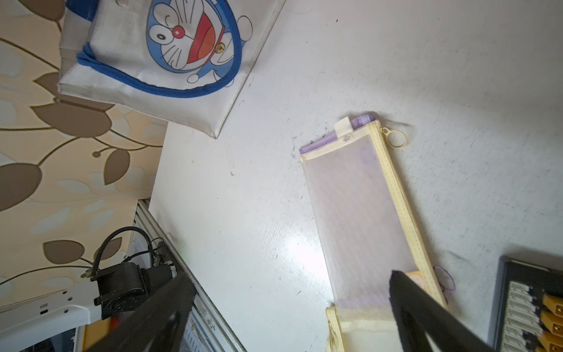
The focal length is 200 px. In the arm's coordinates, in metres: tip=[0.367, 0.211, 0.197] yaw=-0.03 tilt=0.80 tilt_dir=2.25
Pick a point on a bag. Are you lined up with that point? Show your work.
Bag: at (147, 54)
Going straight down, the gripper lands at: (369, 230)
Gap right in the image ~ -0.245 m
Gap up in the image ~ 0.218 m
Image right, in the arm's axes = (cos(yaw), sin(yaw)) = (cos(-0.03), sin(-0.03)) = (1.000, -0.030)
Image up, in the arm's axes = (-sin(yaw), cos(yaw)) = (0.030, 1.000)
Move = gap right * image right + gap up * image up = -0.245 * (1.000, -0.030) + 0.218 * (0.030, 1.000) = (-0.238, 0.225) m
New position = tip + move = (0.367, 0.211) + (-0.238, 0.225) = (0.129, 0.436) m
Distance to move = sqrt((-0.238)**2 + 0.225**2) = 0.328 m
Lined up (within 0.02 m)? 0.328 >= 0.02, so no
